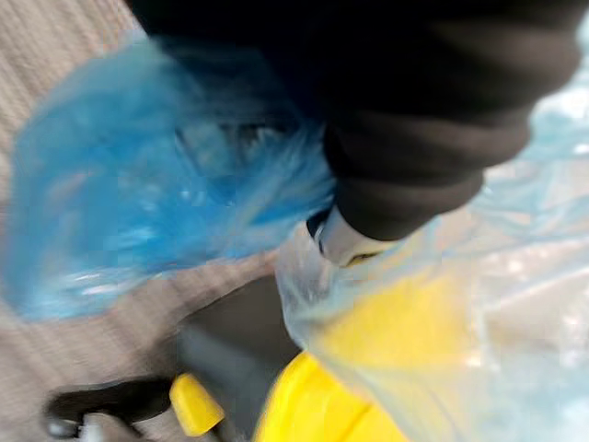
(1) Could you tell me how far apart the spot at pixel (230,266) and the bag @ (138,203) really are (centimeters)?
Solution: around 56.0 cm
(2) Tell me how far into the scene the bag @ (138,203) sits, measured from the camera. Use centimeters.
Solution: around 9.0 cm
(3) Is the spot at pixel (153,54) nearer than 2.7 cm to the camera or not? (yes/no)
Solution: no
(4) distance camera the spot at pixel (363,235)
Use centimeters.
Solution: around 7.9 cm
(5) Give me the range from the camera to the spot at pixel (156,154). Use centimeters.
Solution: around 8.2 cm
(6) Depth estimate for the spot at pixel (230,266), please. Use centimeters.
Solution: around 63.1 cm
